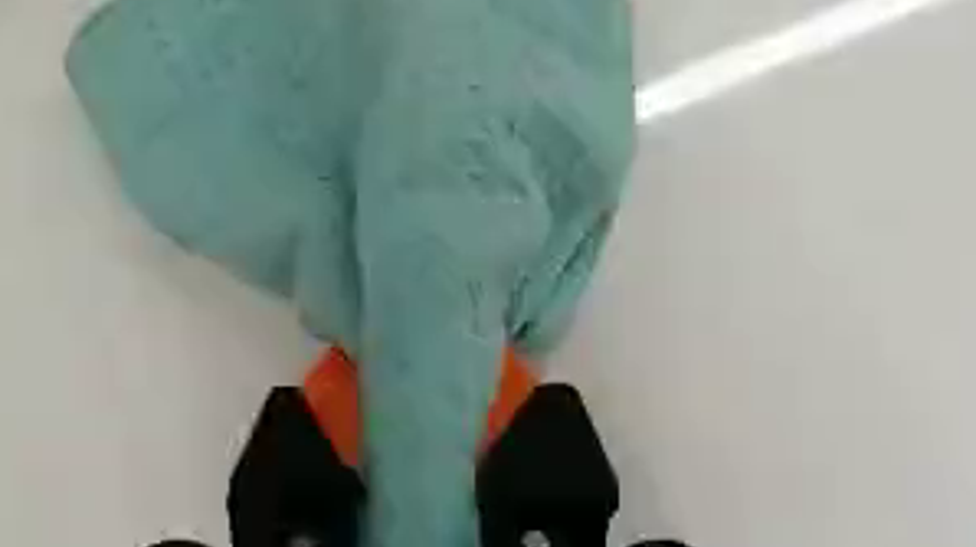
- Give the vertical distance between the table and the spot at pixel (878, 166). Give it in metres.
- 0.000 m.
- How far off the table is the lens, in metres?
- 0.208 m.
